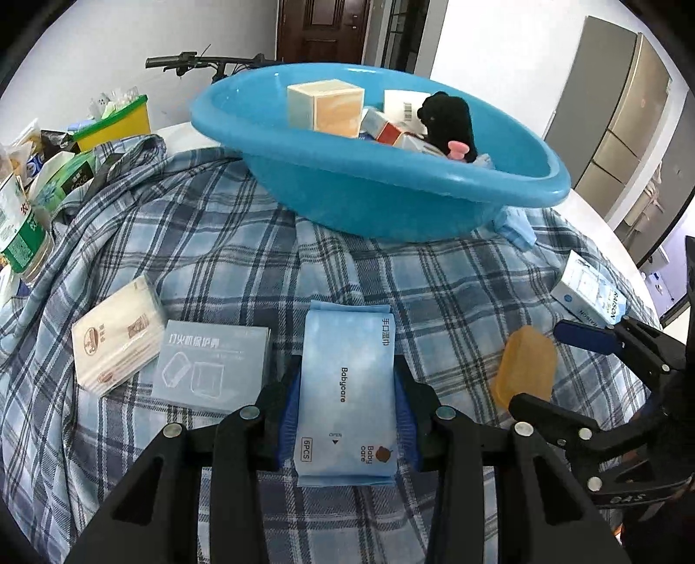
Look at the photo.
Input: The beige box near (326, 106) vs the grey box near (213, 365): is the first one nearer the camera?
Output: nope
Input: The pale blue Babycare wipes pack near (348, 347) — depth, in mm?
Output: 113 mm
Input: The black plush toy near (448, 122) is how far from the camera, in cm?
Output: 19.4 cm
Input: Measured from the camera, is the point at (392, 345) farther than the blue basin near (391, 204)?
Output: nope
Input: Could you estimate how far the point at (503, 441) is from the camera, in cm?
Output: 6.5 cm
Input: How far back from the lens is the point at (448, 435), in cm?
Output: 6.8 cm
